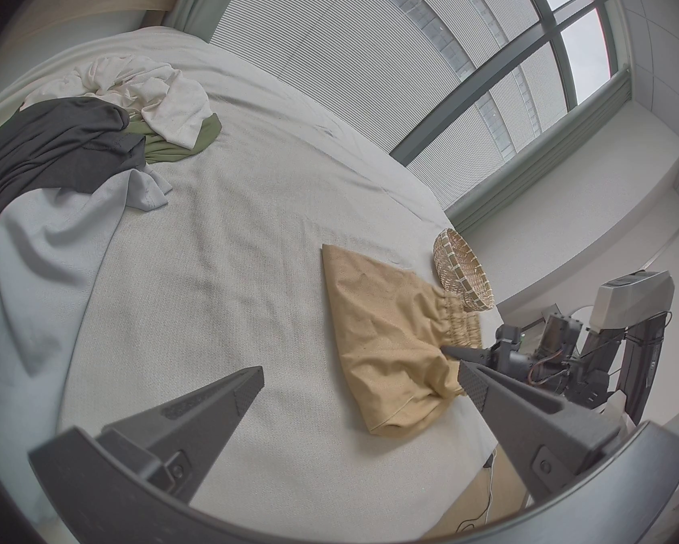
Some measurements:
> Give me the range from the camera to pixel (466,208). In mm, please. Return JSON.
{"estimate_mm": 1547}
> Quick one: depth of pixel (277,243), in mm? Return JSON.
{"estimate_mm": 265}
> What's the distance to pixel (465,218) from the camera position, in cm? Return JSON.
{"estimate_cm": 162.7}
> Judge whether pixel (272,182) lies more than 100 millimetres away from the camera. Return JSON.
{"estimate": true}
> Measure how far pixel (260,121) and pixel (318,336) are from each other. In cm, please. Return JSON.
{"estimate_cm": 47.2}
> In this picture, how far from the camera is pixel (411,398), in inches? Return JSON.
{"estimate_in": 8.0}
